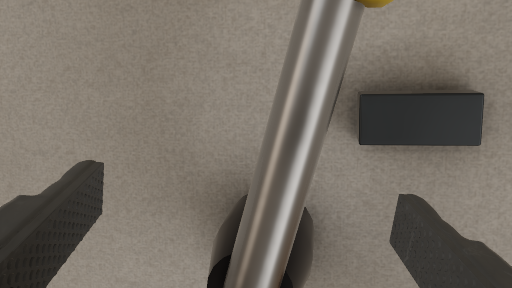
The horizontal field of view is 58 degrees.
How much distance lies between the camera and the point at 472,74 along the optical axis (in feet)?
1.208

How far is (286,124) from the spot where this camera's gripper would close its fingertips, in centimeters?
7.2

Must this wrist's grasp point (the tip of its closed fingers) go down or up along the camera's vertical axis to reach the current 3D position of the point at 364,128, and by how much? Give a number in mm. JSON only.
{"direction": "up", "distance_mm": 38}

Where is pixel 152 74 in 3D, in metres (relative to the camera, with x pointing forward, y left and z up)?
(0.408, 0.091, 0.061)

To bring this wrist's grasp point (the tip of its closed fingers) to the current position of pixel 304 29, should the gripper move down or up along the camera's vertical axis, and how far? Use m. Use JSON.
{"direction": "up", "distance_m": 0.089}

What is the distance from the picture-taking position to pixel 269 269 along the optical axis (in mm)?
285

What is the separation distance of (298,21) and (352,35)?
0.031 metres

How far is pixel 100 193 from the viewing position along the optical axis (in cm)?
19.9

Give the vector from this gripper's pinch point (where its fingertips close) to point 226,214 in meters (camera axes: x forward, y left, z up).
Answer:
(0.216, 0.024, -0.038)

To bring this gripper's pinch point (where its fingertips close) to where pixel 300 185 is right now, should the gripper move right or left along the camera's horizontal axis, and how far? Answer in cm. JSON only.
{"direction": "right", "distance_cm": 2.8}

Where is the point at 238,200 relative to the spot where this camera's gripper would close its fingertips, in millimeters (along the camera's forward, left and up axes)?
(212, 13, -25)

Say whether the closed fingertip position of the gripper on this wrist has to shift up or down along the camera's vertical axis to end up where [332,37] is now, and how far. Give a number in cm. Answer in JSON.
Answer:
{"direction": "up", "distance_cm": 8.4}

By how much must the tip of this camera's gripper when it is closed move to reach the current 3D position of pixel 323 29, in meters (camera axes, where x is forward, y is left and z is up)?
(0.044, -0.039, 0.088)

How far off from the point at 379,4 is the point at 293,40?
0.050m

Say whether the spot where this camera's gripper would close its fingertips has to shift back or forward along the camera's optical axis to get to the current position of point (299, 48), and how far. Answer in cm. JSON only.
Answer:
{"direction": "forward", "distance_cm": 5.2}

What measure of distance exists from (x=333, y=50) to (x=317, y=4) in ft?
0.085

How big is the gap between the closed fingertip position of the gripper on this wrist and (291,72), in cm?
8.9

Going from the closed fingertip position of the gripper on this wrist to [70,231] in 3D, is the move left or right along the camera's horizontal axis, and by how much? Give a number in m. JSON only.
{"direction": "left", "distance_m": 0.064}

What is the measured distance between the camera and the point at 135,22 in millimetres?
401

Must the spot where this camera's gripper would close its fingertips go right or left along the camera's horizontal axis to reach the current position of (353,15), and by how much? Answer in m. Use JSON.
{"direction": "right", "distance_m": 0.055}
